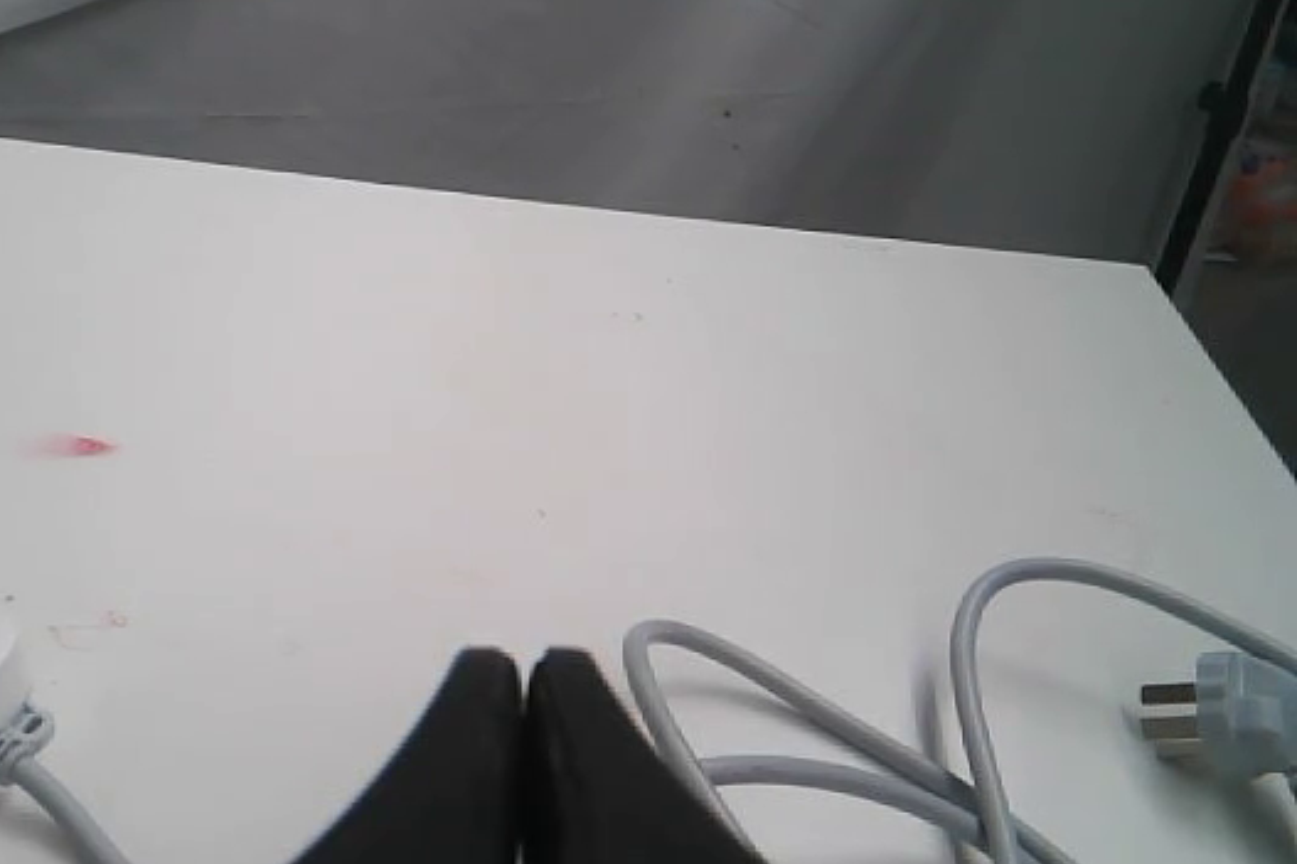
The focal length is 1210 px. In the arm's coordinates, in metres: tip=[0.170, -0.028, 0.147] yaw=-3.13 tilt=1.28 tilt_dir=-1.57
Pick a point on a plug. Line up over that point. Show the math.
Plug: pixel (1219, 712)
Where the gripper would land: below the picture
Error right in the picture ≈ 0.215 m
Error up in the picture ≈ 0.160 m
Picture right, in the arm's axes = (cos(yaw), sin(yaw)) = (cos(-3.13), sin(-3.13)) = (-1.000, -0.012)
Picture up, in the arm's axes = (-sin(yaw), cos(yaw)) = (0.012, -1.000)
Move = error right · picture right + error up · picture up = 0.215 · (-1.000, -0.012) + 0.160 · (0.012, -1.000) = (-0.213, -0.163) m
New position = tip + move = (0.170, -0.028) + (-0.213, -0.163) = (-0.043, -0.191) m
Length of the move = √((-0.213)² + (-0.163)²) = 0.268 m
Already lined up (within 0.02 m)? 0.268 ≥ 0.02, so no
